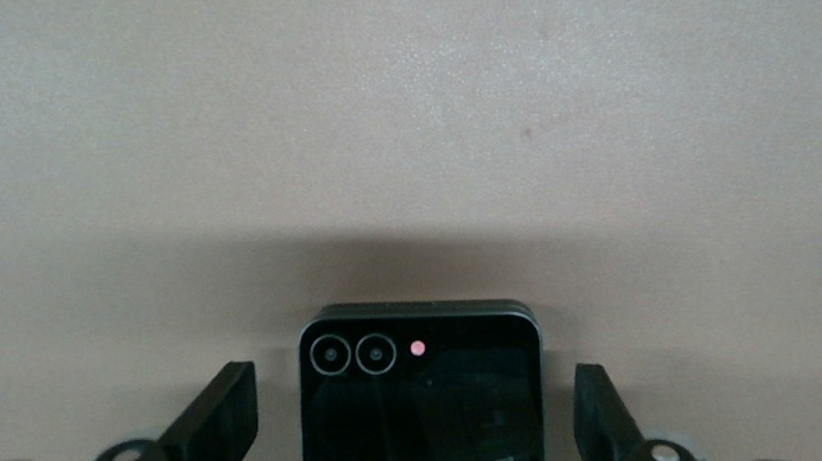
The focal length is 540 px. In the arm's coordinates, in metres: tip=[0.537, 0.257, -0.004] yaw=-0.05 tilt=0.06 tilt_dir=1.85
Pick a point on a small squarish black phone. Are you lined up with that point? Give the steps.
Small squarish black phone: at (420, 403)
Where the gripper would land: (416, 375)
Gap right in the image ~ 0.002 m
Gap up in the image ~ -0.004 m
Image right, in the arm's axes = (cos(yaw), sin(yaw)) = (cos(-0.05), sin(-0.05)) = (0.999, -0.050)
Image up, in the arm's axes = (-sin(yaw), cos(yaw)) = (0.050, 0.999)
Move = gap right * image right + gap up * image up = 0.002 * (0.999, -0.050) + (-0.004) * (0.050, 0.999) = (0.002, -0.004) m
New position = tip + move = (0.537, 0.257) + (0.002, -0.004) = (0.539, 0.253) m
Distance to move = sqrt(0.002**2 + (-0.004)**2) = 0.004 m
Lined up (within 0.02 m)? 0.004 < 0.02, so yes
